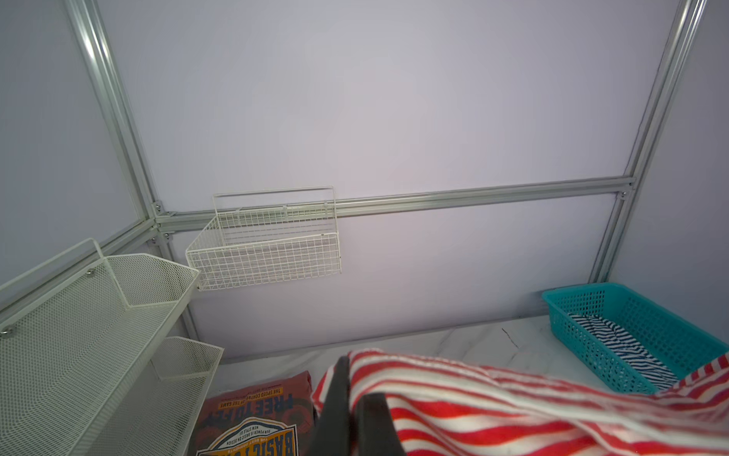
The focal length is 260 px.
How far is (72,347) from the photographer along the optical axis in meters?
0.34

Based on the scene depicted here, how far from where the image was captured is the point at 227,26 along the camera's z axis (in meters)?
0.46

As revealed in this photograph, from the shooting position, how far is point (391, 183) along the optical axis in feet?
2.03

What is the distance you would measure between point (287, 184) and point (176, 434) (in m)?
0.45

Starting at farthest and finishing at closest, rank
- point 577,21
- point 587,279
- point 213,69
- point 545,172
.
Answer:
point 587,279 > point 545,172 > point 577,21 > point 213,69

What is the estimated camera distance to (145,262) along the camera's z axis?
1.369 feet

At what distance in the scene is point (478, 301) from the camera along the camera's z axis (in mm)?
802

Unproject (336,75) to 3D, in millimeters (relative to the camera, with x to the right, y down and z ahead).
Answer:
(-57, -286, 517)

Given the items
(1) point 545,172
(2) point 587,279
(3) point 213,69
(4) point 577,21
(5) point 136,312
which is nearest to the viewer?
(5) point 136,312

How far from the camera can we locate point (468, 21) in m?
0.52

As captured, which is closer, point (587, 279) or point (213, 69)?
point (213, 69)

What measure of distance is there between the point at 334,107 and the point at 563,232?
0.71m

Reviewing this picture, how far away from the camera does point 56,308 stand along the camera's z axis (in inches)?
12.95

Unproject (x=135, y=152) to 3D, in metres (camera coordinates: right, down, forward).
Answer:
(-0.453, -0.140, 0.500)

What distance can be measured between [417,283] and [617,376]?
460 mm

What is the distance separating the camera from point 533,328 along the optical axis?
78.3 centimetres

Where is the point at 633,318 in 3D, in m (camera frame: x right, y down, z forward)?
(0.739, 0.232, 0.741)

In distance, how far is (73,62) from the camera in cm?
40.3

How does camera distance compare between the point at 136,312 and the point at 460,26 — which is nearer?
the point at 136,312

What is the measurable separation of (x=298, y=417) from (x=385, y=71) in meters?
0.68

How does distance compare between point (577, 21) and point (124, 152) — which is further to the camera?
point (577, 21)

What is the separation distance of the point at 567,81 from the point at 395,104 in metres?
0.40

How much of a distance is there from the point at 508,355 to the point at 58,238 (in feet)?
3.07
